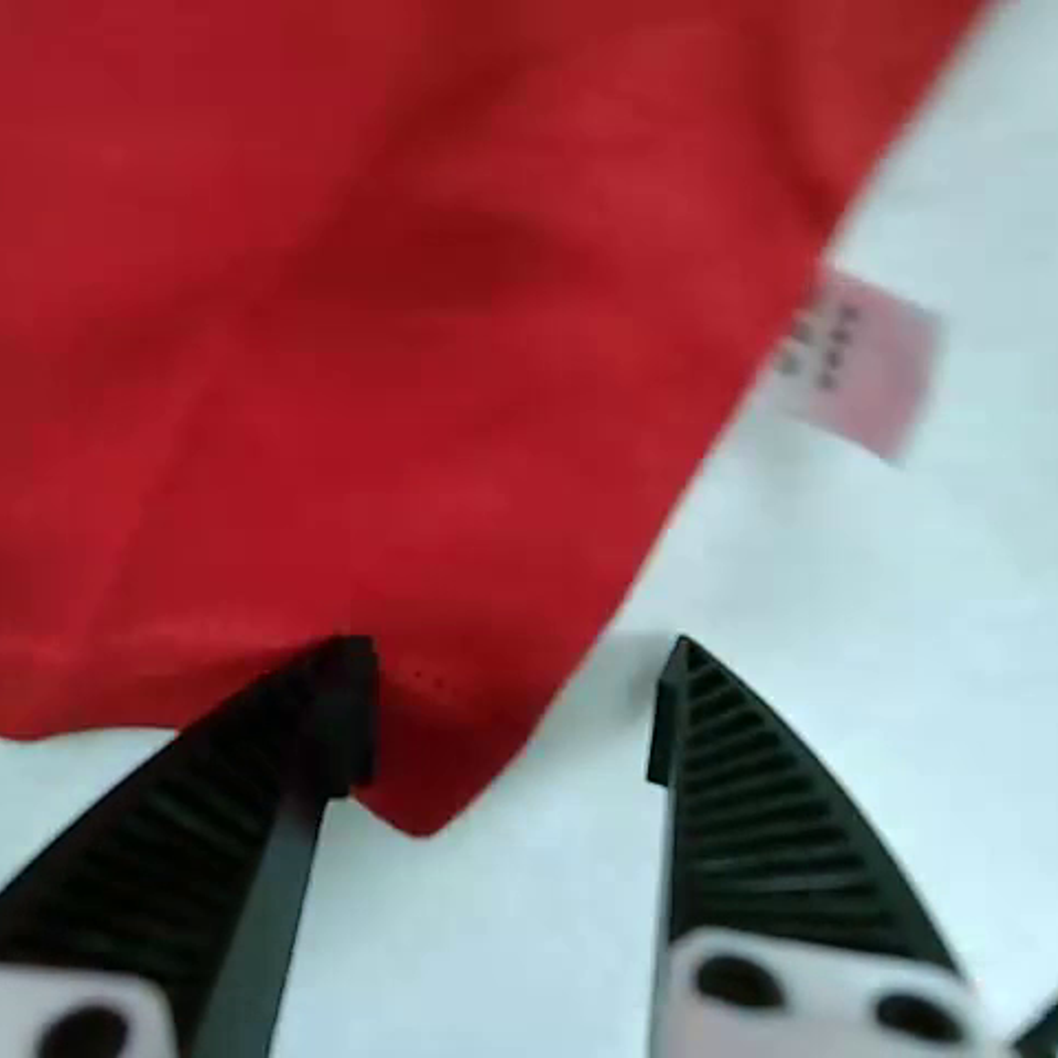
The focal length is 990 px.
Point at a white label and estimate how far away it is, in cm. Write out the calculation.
Pixel: (860, 366)
Endpoints: (791, 330), (927, 394)
Apparent size = √((927 − 791)² + (394 − 330)²) = 150 px
Actual size ≈ 1.8 cm
Distance from the camera = focal length × actual size / apparent size = 990 × 1.8 / 150 = 11.9 cm
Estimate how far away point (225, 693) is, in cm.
12.9
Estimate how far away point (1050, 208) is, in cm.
10.6
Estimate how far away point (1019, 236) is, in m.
0.107
